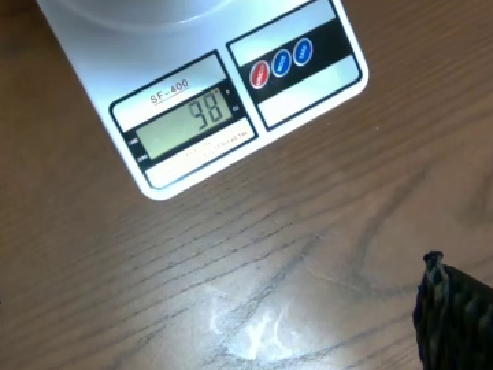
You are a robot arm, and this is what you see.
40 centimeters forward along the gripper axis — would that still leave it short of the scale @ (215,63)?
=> No.
